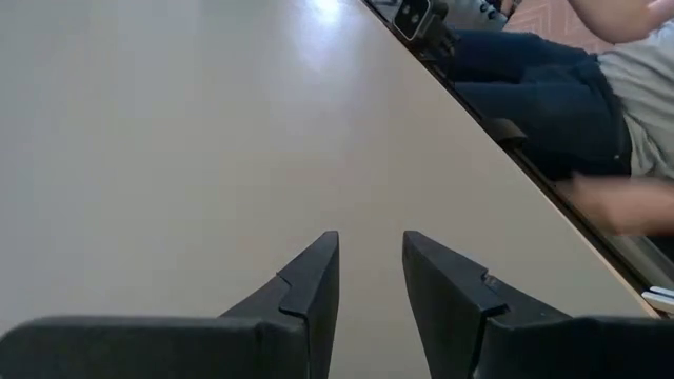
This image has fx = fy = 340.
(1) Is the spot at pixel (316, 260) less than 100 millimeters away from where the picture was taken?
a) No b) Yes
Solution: b
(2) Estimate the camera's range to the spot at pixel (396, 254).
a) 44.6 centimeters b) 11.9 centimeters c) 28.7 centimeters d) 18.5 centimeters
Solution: d
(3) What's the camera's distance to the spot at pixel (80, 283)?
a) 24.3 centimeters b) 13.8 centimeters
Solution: b
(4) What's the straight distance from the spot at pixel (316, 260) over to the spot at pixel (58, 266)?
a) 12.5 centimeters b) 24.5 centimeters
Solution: a
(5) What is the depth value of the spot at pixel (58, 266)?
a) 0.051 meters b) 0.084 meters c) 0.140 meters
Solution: c
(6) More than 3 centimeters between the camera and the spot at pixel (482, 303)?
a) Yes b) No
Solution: a
